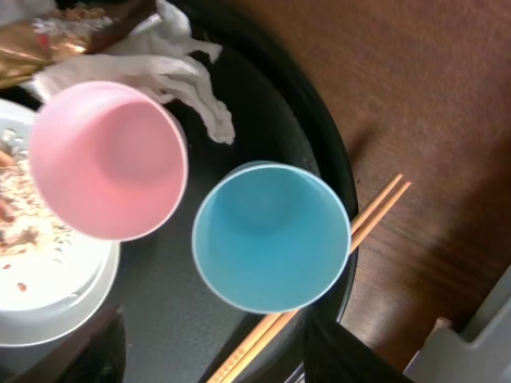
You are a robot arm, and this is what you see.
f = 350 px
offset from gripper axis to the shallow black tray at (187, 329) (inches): 0.8 to the left, 5.7 down
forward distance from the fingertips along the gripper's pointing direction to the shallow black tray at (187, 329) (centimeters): 14.0
